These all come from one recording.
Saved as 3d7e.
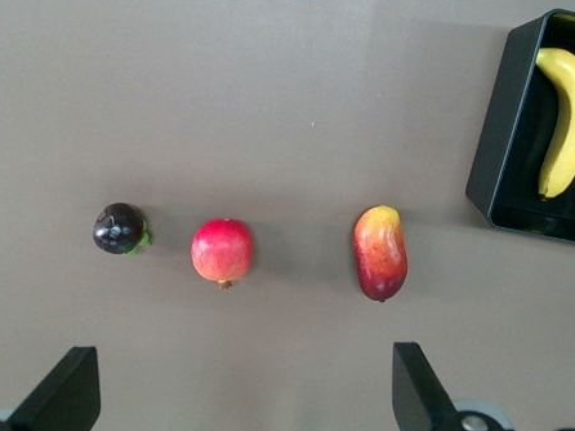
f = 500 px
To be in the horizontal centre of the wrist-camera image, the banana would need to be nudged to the left.
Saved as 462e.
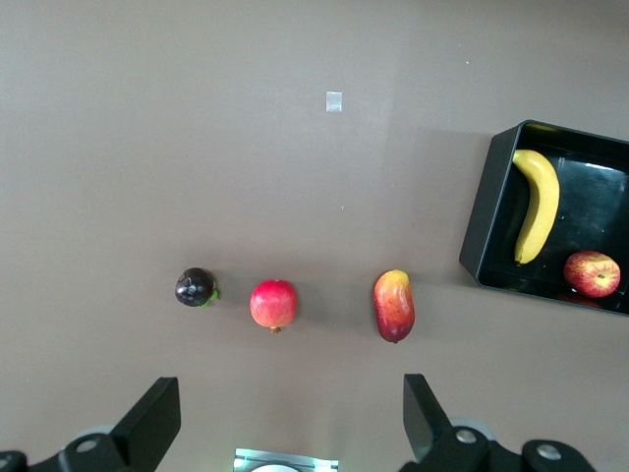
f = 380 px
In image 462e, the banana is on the right.
